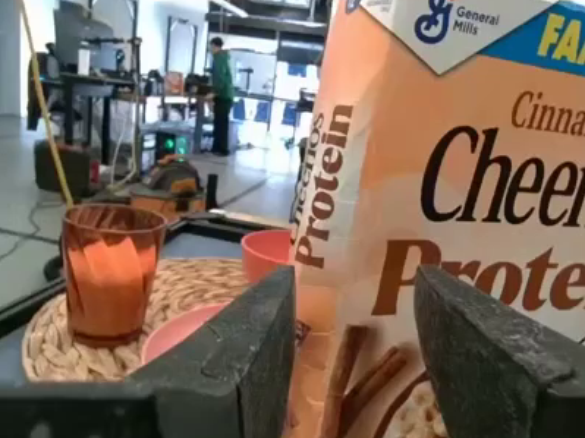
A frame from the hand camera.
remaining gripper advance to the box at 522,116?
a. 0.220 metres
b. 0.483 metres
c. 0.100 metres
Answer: c. 0.100 metres
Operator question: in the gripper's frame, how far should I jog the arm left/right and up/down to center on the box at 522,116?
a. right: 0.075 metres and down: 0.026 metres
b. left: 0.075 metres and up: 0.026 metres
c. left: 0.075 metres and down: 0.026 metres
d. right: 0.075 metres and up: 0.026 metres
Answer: d. right: 0.075 metres and up: 0.026 metres
